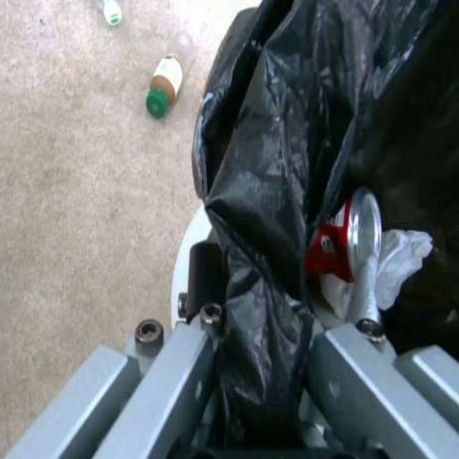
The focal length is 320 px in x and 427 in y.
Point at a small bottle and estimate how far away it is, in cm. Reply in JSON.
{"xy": [166, 83], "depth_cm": 59.3}
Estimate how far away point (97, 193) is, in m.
0.520
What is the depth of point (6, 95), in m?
0.538
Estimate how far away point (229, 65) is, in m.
0.109
